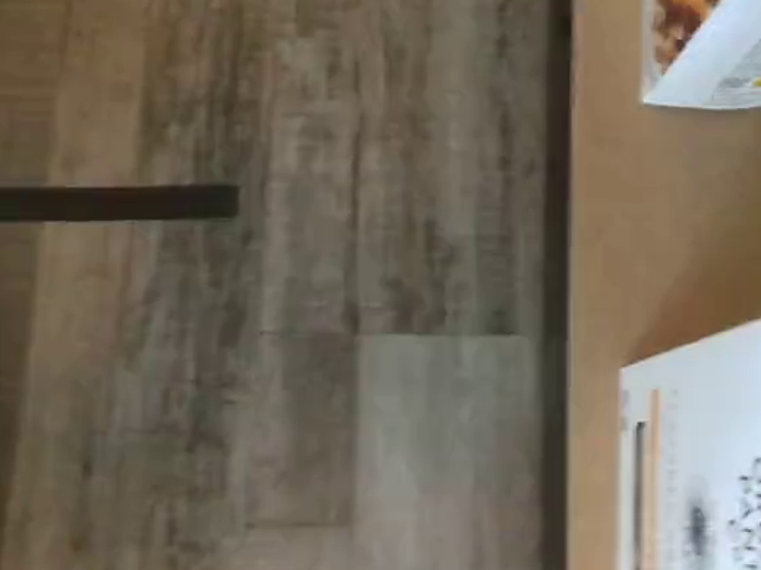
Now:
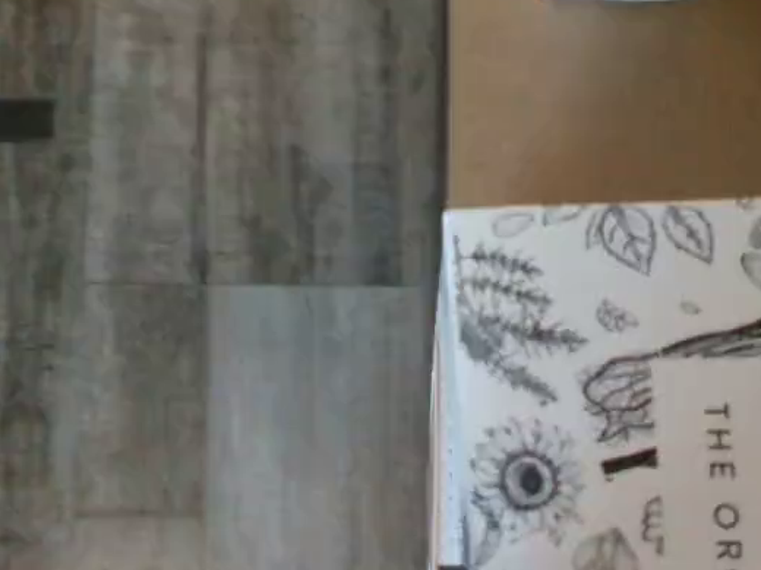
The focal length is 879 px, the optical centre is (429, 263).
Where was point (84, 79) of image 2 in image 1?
[261, 167]
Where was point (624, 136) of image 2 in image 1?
[712, 215]
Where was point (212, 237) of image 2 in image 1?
[362, 295]
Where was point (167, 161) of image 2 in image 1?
[327, 233]
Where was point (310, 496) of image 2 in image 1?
[443, 514]
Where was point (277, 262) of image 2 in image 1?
[415, 315]
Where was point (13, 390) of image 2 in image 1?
[200, 419]
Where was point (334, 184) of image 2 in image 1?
[462, 253]
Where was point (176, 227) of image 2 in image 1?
[333, 286]
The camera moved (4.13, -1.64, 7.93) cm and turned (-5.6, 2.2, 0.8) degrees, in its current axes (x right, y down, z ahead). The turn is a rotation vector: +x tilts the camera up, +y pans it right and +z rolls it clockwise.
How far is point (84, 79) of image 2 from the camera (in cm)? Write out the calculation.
Same point in image 1: (261, 167)
Lens distortion: small
Corrected for the turn = (261, 167) rotated by (5.6, -2.2, -0.8) degrees = (221, 80)
Parallax in x = 221 - 84 = 137 px
Pixels from centre = 221 - 429 = -208 px
Depth = (focal length × move right - pixels from centre × move ahead) / parallax = (879 × 4.13 - (-208) × 7.93) / 137 = (3630.27 - (-1649.44)) / 137 = 5279.71 / 137 = 38.5 cm
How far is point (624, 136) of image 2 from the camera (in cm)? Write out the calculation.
Same point in image 1: (712, 215)
Lens distortion: small
Corrected for the turn = (712, 215) rotated by (5.6, -2.2, -0.8) degrees = (677, 125)
Parallax in x = 677 - 624 = 53 px
Pixels from centre = 677 - 429 = 248 px
Depth = (focal length × move right - pixels from centre × move ahead) / parallax = (879 × 4.13 - 248 × 7.93) / 53 = (3630.27 - 1966.64) / 53 = 1663.63 / 53 = 31.4 cm
